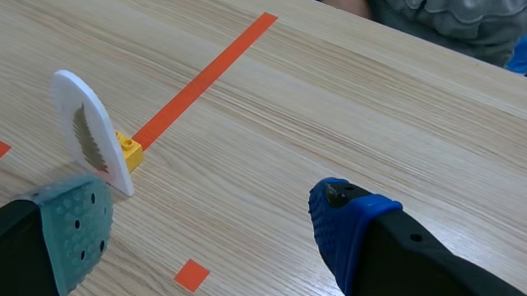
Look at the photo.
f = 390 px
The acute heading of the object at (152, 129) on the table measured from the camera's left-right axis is 60°.
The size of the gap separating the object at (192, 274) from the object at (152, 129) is 4.8 inches.
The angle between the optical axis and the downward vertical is 40°.
